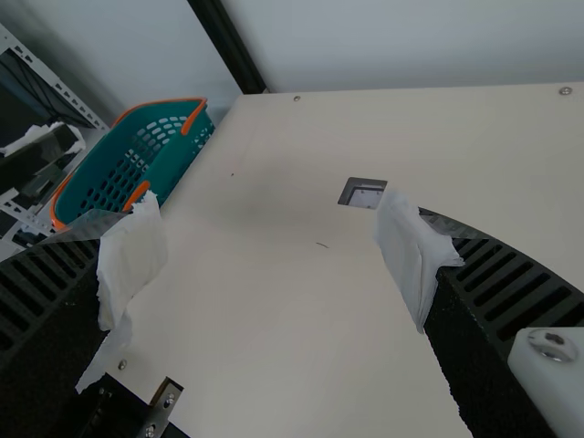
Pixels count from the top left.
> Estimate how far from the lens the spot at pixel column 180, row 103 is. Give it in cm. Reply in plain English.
The distance from the camera to the spot at pixel column 180, row 103 is 84 centimeters.
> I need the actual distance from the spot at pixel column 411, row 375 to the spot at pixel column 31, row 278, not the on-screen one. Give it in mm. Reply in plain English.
Measured point to point, the spot at pixel column 411, row 375 and the spot at pixel column 31, row 278 are 374 millimeters apart.
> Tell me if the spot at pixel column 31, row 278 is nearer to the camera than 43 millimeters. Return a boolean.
false
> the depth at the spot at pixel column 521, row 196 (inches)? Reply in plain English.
The spot at pixel column 521, row 196 sits 17 inches from the camera.
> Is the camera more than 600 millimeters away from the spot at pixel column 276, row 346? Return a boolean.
false
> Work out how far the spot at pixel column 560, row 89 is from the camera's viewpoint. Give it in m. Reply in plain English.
The distance between the lens and the spot at pixel column 560, row 89 is 0.48 meters.
